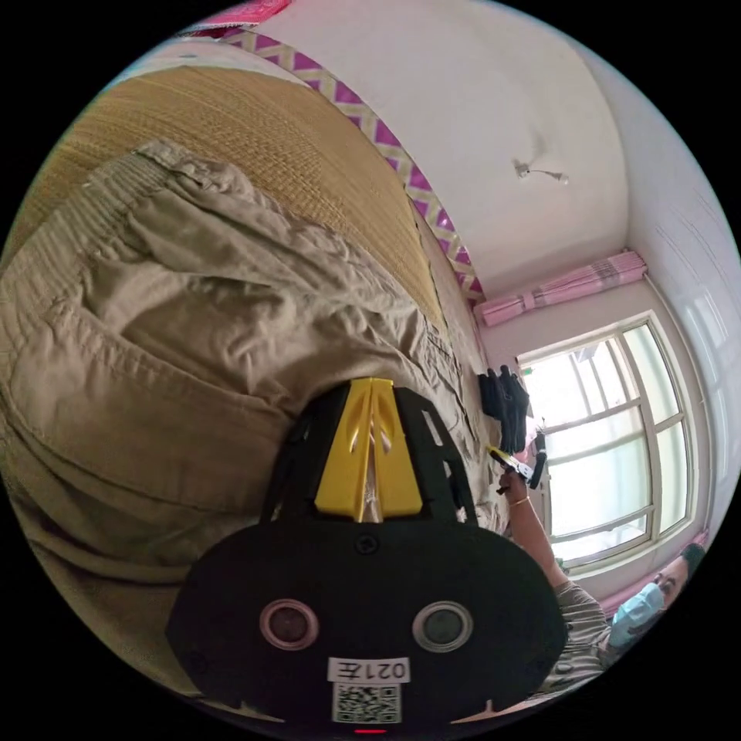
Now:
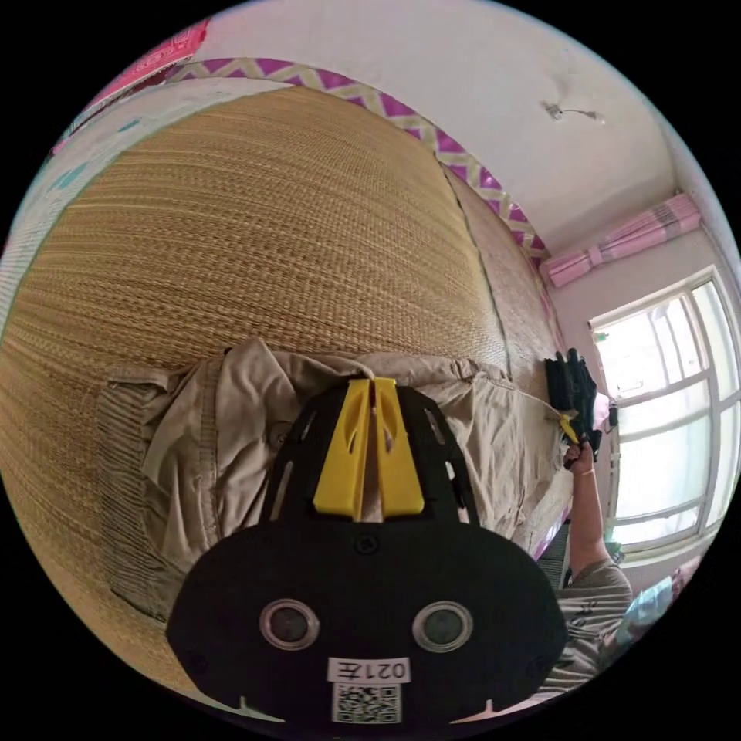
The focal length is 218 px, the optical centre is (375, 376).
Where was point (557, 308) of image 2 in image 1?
[486, 344]
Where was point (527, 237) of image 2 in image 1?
[468, 279]
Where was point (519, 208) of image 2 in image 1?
[466, 251]
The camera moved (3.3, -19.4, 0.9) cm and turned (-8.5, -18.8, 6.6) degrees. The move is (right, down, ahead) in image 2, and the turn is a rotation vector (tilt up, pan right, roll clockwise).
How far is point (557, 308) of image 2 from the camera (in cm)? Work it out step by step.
Same point in image 1: (486, 344)
Lens distortion: too large to triangulate
Estimated depth ≈ 204.9 cm
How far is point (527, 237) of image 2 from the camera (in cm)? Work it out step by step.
Same point in image 1: (468, 279)
Lens distortion: too large to triangulate
Estimated depth ≈ 187.5 cm
